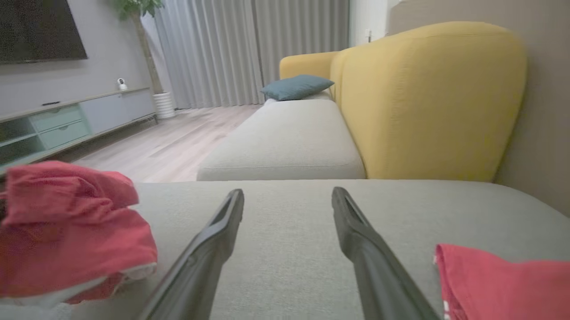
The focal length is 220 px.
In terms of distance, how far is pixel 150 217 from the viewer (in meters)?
0.42

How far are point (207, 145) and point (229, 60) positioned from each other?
88.77 inches

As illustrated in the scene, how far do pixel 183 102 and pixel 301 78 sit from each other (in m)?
2.98

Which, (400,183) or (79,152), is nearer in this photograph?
(400,183)

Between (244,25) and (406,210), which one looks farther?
(244,25)

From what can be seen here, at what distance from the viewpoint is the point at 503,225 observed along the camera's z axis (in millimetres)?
328

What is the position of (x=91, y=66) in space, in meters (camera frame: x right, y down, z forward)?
(-2.217, -1.273, 2.409)

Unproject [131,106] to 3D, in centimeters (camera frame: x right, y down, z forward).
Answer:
(-184.5, -86.2, 258.1)

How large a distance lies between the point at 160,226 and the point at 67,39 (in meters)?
3.00

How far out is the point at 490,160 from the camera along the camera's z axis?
0.53m

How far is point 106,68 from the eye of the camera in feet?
8.51

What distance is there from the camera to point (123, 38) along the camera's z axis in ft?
9.21

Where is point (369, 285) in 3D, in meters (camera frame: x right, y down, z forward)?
(0.026, 0.034, 0.069)

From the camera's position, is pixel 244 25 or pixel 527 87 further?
pixel 244 25

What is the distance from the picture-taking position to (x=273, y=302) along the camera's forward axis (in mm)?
249

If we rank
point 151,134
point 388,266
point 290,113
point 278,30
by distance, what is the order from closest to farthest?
point 388,266, point 290,113, point 151,134, point 278,30

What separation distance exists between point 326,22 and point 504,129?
343.9 cm

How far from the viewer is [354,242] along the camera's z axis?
0.08 meters

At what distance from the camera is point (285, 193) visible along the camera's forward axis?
0.46 m

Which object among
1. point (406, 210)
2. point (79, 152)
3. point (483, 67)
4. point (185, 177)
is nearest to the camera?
point (406, 210)

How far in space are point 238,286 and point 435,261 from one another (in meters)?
0.25

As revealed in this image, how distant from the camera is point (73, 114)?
1.94 metres

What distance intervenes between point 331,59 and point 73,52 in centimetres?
277.3
